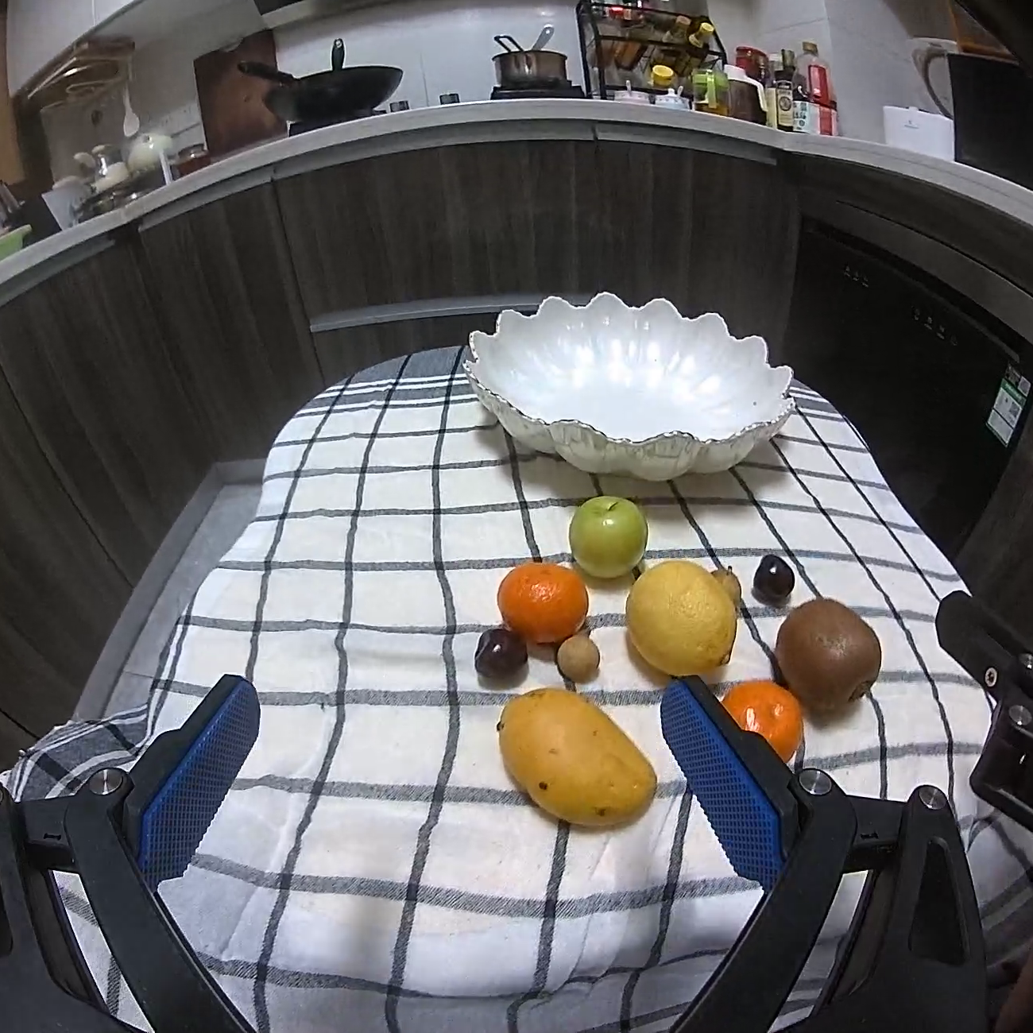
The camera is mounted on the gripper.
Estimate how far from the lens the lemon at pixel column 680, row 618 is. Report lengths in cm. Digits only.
20.8
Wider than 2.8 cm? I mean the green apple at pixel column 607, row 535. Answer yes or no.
Yes
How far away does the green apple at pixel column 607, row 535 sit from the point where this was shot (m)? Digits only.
0.267
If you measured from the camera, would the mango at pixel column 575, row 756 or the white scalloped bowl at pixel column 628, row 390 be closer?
mango
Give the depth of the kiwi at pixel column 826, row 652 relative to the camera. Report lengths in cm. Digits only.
18.3
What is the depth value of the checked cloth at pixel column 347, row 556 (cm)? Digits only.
32.8
